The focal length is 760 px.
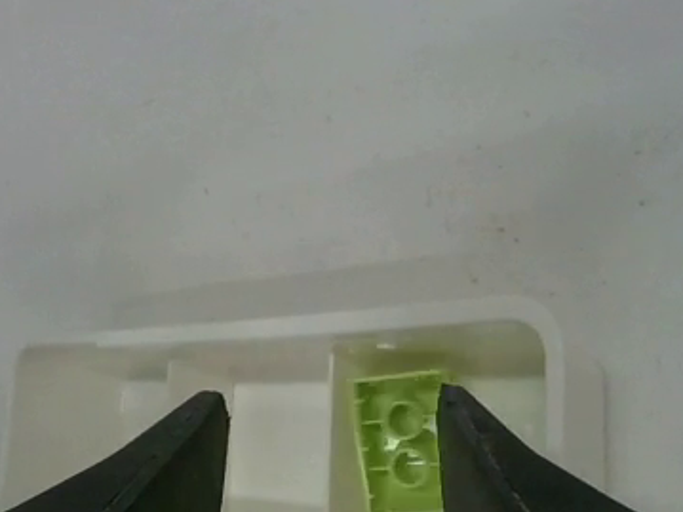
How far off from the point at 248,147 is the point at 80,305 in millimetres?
147

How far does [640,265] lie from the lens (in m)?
0.240

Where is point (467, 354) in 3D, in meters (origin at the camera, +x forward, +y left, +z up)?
(0.240, -0.040, -0.032)

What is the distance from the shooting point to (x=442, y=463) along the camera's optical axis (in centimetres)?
13.4

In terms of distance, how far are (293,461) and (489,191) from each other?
0.135 metres

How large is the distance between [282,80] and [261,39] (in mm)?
31

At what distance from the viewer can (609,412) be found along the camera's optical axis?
23.5 cm

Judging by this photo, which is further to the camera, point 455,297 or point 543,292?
point 455,297

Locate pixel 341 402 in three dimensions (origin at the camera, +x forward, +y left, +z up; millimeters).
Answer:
(255, 0, -50)

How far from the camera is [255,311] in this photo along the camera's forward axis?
1.128 feet

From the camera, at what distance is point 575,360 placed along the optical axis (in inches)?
7.96

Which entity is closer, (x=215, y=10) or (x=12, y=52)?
(x=215, y=10)

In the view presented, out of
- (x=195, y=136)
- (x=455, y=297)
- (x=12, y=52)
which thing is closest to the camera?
(x=455, y=297)

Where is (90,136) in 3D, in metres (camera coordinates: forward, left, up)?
(0.463, 0.152, 0.072)

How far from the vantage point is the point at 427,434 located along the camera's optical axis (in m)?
0.241

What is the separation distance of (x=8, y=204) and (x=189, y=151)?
184 mm

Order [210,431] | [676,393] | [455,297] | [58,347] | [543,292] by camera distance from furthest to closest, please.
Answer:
[58,347], [455,297], [543,292], [676,393], [210,431]

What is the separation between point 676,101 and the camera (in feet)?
0.800

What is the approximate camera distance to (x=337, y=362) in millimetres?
257

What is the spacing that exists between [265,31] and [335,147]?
0.085 meters

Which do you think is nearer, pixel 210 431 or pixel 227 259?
pixel 210 431

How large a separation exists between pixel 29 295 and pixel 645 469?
0.382 meters

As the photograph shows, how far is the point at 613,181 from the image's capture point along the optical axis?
251mm
